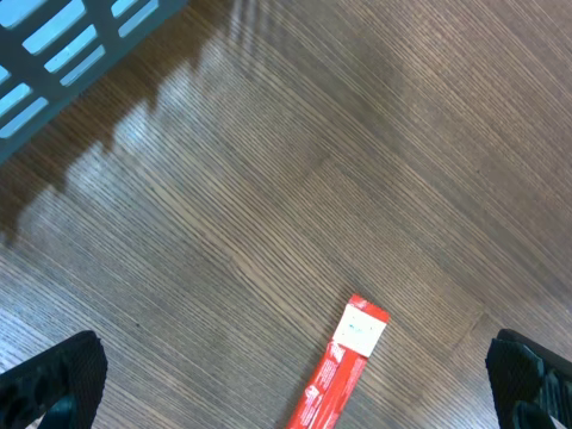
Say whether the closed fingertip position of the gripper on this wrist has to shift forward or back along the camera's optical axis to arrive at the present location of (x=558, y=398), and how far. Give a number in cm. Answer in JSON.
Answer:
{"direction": "back", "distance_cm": 2.6}

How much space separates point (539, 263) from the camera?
0.956 feet

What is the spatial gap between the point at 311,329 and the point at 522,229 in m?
0.181

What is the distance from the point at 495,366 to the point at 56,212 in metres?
0.236

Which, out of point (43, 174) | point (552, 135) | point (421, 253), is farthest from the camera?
point (552, 135)

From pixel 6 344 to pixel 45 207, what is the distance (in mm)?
81

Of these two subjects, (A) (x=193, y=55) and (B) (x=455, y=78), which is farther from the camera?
(B) (x=455, y=78)

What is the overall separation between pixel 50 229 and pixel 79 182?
1.24 inches

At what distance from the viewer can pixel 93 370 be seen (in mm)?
93

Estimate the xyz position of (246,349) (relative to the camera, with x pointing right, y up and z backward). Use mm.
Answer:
(-25, -86, -247)

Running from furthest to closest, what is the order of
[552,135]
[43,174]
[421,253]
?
[552,135] > [421,253] > [43,174]

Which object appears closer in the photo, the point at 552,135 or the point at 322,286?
the point at 322,286

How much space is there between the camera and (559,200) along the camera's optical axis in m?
0.298

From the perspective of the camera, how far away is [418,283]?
272mm

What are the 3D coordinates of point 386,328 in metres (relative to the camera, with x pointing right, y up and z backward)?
(0.070, -0.079, -0.266)

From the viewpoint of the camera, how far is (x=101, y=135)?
0.238m

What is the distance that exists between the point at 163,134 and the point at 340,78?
125 mm

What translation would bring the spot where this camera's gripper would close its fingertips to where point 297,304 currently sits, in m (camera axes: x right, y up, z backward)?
(0.006, -0.025, -0.160)

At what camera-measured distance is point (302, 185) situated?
0.851ft

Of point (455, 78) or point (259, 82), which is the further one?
point (455, 78)

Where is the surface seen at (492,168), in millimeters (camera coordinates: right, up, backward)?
(157, 35, -288)

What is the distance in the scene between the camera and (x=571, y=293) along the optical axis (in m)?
0.296

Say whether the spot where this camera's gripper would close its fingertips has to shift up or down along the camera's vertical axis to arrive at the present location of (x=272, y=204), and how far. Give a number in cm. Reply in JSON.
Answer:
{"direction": "up", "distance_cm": 4.1}

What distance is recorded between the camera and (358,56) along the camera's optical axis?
272 mm

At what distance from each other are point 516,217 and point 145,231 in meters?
0.268

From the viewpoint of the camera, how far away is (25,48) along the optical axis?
0.465ft

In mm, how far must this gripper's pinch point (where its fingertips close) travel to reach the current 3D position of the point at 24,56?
146
